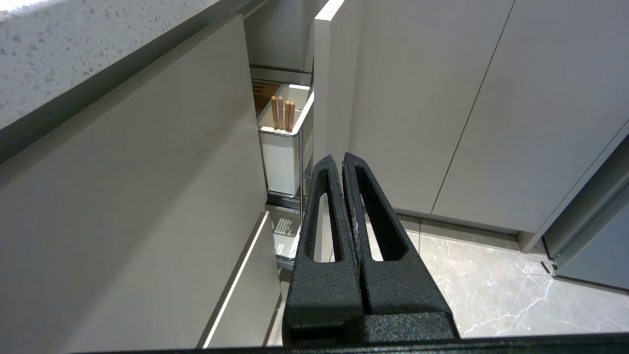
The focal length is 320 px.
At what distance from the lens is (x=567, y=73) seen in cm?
64.6

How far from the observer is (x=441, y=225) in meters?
1.088

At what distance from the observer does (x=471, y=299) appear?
3.010 feet

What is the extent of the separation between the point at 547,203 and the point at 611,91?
0.334 meters

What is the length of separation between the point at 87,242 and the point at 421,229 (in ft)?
3.364

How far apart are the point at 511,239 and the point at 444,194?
0.324 m

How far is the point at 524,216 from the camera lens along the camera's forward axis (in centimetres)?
92.2

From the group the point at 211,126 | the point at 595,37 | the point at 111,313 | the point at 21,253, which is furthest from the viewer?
the point at 595,37

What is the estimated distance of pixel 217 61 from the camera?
0.328 m

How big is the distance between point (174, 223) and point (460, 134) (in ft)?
2.404

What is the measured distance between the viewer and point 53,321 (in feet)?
0.647

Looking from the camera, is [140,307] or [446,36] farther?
[446,36]

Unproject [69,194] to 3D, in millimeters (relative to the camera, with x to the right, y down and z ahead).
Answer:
(-140, 7, 191)

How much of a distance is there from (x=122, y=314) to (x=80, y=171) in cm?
12.9

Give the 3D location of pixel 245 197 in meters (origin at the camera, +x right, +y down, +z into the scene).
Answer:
(-0.090, 0.022, 0.472)

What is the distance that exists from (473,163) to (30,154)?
2.945 feet

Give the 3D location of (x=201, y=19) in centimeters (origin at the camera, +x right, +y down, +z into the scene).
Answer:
(-10.5, -16.2, 32.2)

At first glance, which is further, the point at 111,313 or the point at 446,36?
the point at 446,36

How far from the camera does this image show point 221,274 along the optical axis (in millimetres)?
436

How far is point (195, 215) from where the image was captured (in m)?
0.340

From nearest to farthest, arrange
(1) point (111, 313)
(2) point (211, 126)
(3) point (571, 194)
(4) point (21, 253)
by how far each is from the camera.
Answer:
(4) point (21, 253) → (1) point (111, 313) → (2) point (211, 126) → (3) point (571, 194)

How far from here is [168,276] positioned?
12.26 inches

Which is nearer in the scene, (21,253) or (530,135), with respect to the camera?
(21,253)
